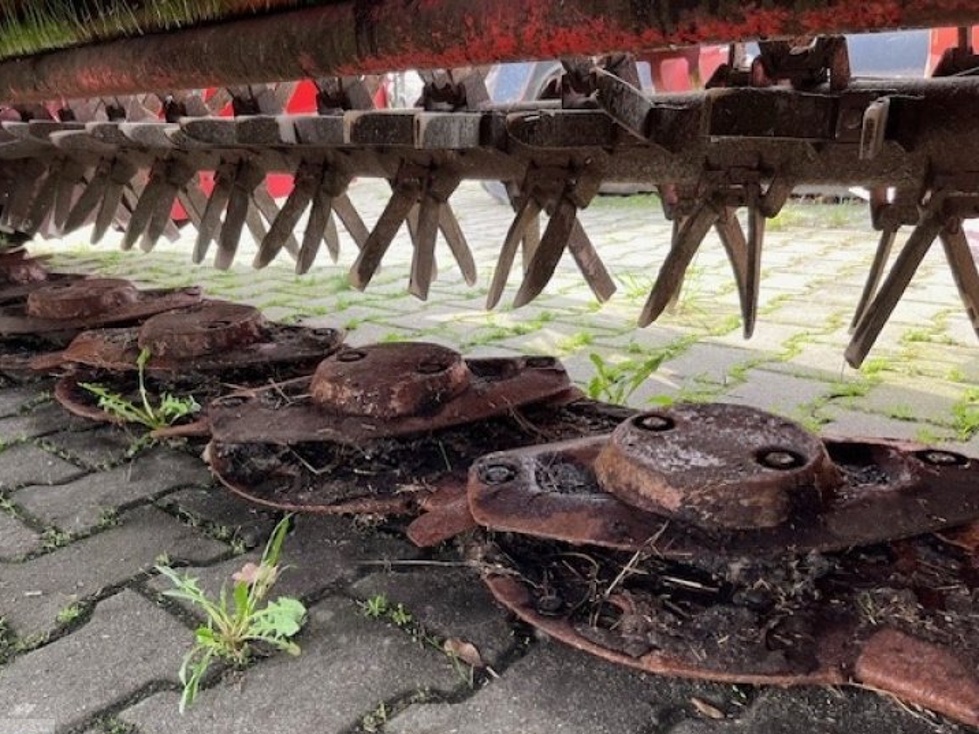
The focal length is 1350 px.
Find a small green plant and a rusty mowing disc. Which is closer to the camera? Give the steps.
Small green plant: at (238, 617), depth ≈ 99.7 cm
Rusty mowing disc: at (391, 439), depth ≈ 119.3 cm
Compare the depths: 99.7 < 119.3
Answer: small green plant
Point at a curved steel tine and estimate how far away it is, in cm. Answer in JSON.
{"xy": [893, 287], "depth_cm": 109.5}
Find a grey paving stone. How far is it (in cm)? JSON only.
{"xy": [84, 567], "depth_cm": 111.6}
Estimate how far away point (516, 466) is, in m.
1.07
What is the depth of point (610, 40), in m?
0.90
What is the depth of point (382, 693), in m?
0.94
